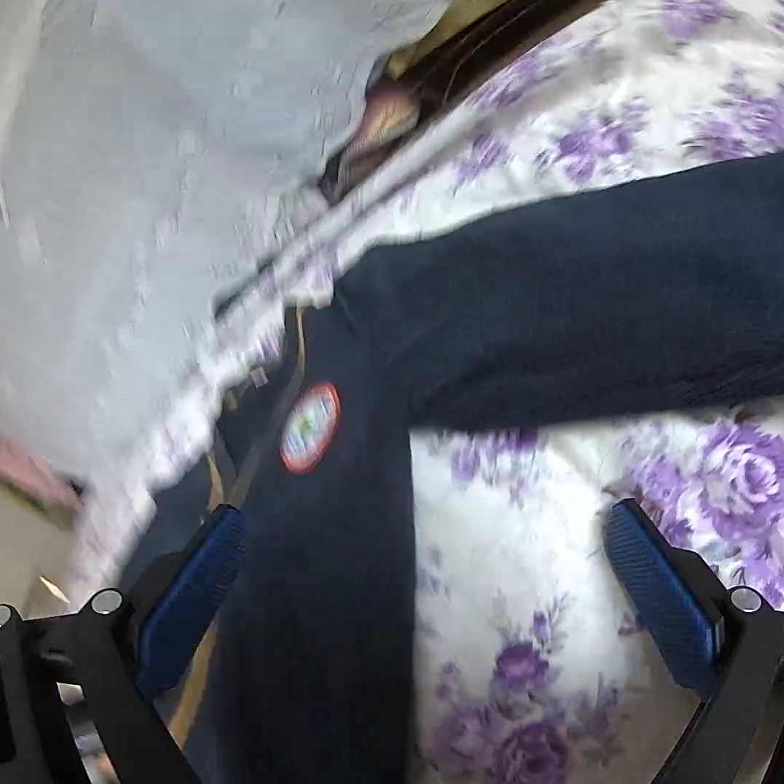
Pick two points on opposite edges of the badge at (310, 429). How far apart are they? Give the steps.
True span ~ 5.8 cm
Opposite edges: (291, 472), (331, 383)
Span in pixels = sqrt((331 - 291)**2 + (472 - 383)**2) = 98 px
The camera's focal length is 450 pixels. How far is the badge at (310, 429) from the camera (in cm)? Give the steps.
Depth = focal length * true span / span in pixels = 450 * 5.8 / 98 = 26.6 cm
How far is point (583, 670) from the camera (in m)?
0.086
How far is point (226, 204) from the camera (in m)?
0.555
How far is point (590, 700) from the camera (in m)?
0.080
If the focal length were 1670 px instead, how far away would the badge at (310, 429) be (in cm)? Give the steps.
Depth = focal length * true span / span in pixels = 1670 * 5.8 / 98 = 98.8 cm
